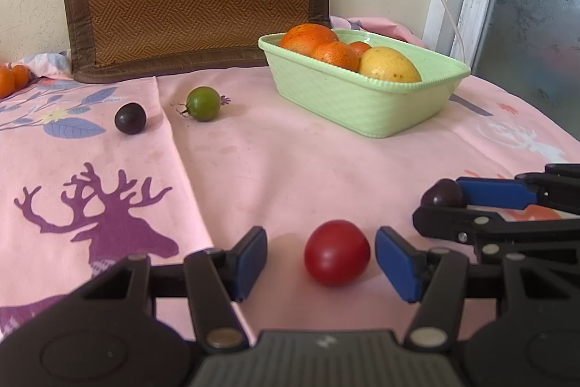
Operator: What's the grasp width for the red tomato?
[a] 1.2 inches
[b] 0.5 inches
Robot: [a] 1.2 inches
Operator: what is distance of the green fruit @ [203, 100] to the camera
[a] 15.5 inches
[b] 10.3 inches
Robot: [b] 10.3 inches
